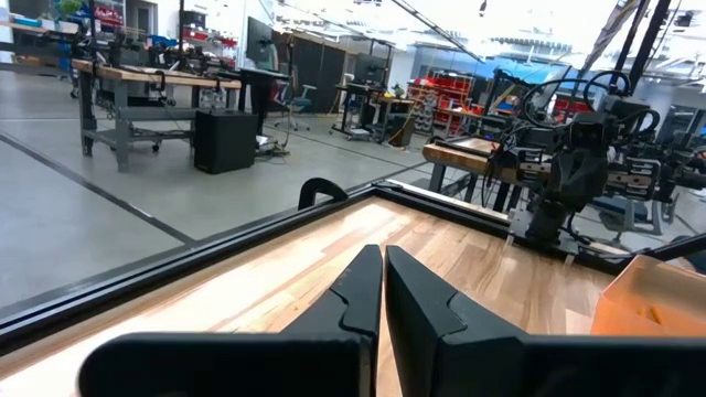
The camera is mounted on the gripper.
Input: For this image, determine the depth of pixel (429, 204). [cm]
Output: ~79.6 centimeters.
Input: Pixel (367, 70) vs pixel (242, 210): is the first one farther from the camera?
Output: Yes.
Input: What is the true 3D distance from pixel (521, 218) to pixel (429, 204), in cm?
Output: ~19.3 centimeters.
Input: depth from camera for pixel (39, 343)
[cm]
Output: ~29.1 centimeters.
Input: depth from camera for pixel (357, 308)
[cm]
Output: ~6.7 centimeters.
